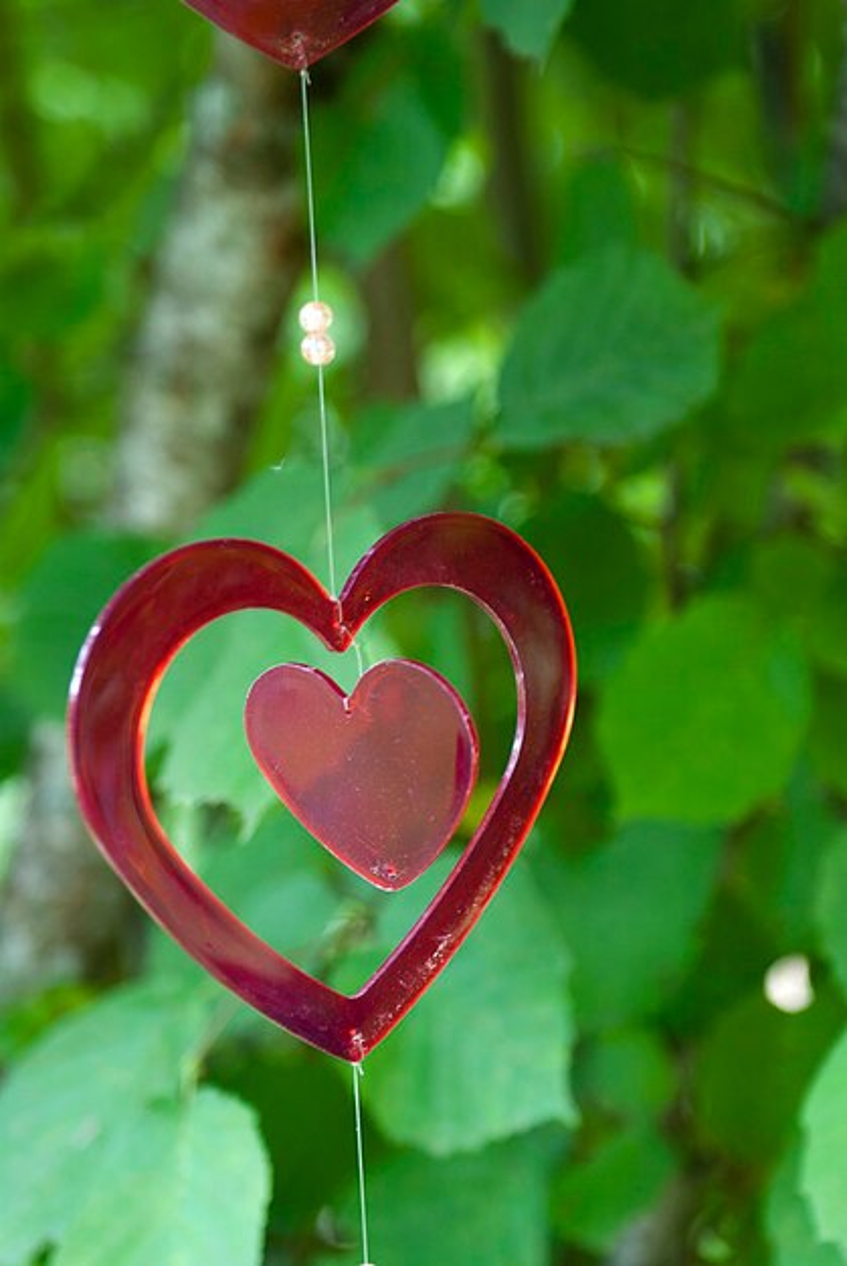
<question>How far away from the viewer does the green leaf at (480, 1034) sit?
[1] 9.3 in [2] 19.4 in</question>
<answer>[2]</answer>
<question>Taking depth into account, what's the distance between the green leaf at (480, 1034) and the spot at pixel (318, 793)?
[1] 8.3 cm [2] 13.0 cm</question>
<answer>[2]</answer>
